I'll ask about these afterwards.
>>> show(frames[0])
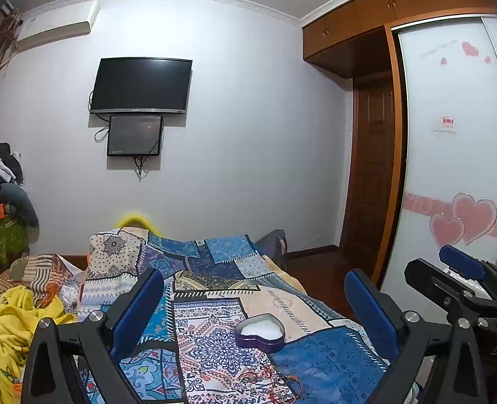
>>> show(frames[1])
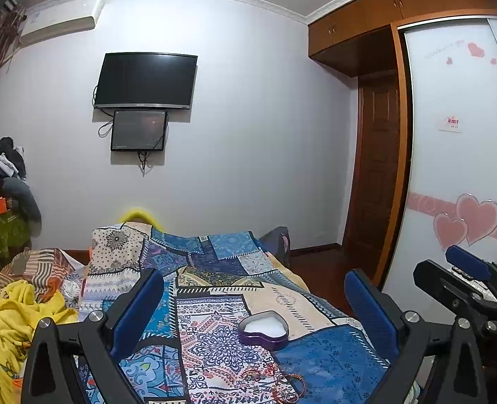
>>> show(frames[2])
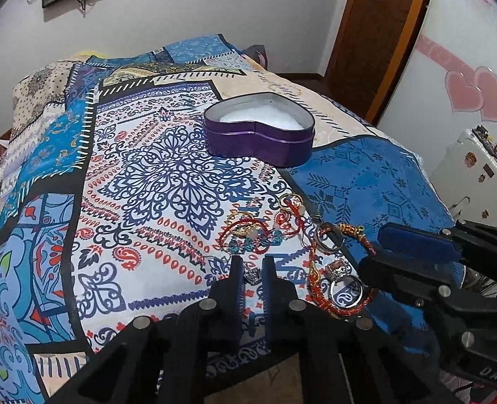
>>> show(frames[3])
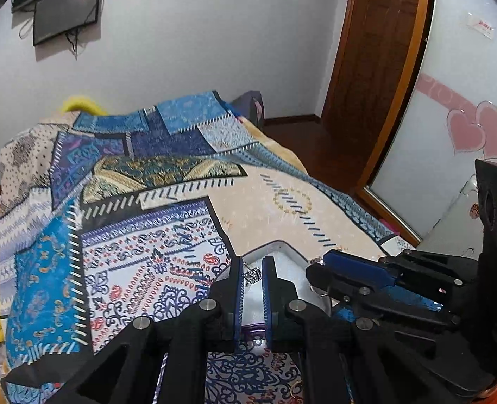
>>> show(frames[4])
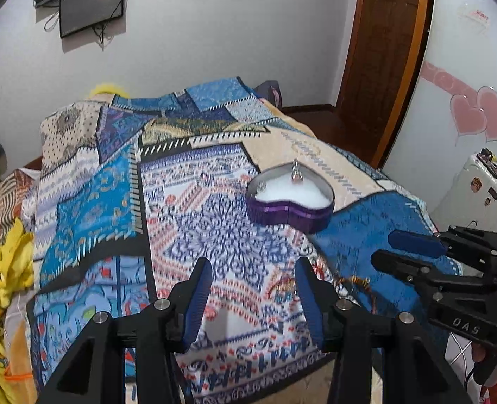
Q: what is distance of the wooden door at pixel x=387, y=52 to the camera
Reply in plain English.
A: Around 1.22m.
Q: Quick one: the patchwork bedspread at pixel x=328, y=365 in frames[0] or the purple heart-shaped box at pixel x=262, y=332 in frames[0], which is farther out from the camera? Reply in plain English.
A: the purple heart-shaped box
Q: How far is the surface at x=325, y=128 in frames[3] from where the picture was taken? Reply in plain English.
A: It's 2.04m away.
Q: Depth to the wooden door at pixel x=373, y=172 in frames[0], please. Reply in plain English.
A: The depth is 1.90m.
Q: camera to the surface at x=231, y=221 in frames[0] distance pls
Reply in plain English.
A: Maybe 1.82m.
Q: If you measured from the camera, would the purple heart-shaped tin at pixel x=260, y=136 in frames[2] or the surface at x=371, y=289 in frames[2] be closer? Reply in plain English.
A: The surface at x=371, y=289 in frames[2].
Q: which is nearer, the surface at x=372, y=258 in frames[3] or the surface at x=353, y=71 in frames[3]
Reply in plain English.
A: I'd say the surface at x=372, y=258 in frames[3].
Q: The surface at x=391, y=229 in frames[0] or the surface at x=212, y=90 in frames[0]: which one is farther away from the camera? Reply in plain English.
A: My answer is the surface at x=212, y=90 in frames[0].
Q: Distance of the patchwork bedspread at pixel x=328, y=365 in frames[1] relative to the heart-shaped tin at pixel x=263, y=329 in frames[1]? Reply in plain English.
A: Roughly 0.15m.
